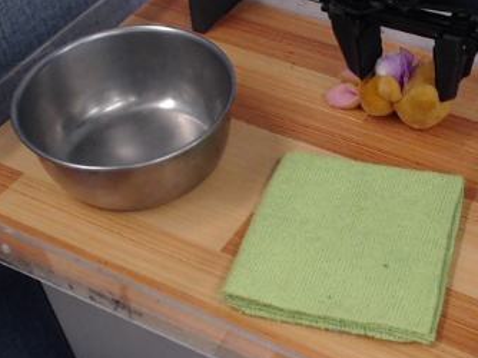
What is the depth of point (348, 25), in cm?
47.5
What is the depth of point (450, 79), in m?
0.47
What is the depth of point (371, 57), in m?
0.51
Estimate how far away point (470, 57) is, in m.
0.48
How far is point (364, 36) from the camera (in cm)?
49.2
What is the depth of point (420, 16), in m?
0.46
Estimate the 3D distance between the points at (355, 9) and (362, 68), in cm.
4.2
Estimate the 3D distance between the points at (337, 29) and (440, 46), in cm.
6.3
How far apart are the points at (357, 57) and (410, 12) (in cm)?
4.5
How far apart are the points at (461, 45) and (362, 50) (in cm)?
7.0
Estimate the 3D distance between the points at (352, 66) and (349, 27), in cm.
3.2
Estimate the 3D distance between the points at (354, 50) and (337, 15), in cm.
2.6
